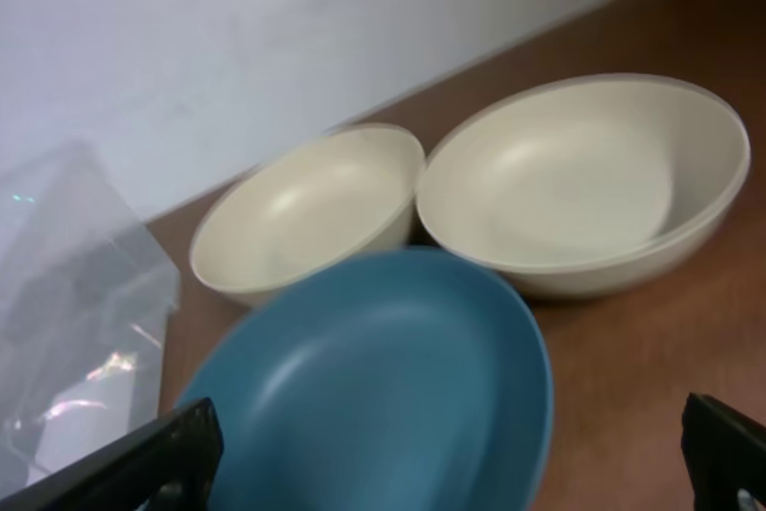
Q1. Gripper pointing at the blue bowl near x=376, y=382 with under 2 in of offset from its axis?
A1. No.

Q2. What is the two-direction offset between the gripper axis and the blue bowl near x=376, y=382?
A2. 1.5 in left, 4.3 in down.

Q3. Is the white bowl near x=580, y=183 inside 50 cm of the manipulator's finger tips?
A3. Yes.

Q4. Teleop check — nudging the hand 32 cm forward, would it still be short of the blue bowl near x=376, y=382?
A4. No.

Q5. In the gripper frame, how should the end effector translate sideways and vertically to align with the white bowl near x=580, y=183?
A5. 4.1 in right, 1.0 in down.

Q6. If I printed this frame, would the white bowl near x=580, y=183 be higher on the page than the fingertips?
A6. Yes.

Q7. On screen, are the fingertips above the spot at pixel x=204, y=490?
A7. Yes.

